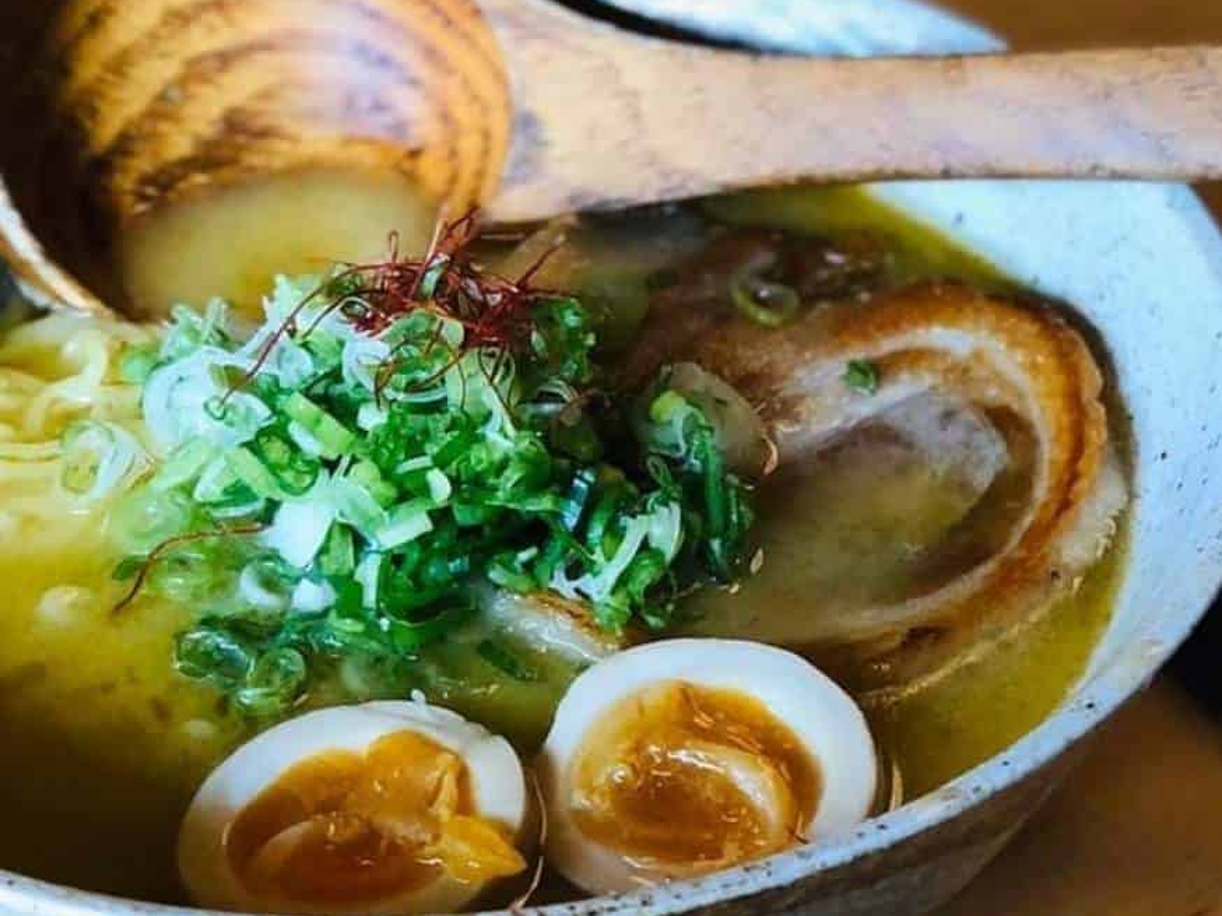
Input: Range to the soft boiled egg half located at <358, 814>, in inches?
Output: 16.7 inches
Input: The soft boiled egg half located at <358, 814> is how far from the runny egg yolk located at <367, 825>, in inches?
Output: 0.1 inches
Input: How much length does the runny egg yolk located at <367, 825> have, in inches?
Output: 1.4 inches
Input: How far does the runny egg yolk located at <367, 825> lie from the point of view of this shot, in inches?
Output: 16.6 inches
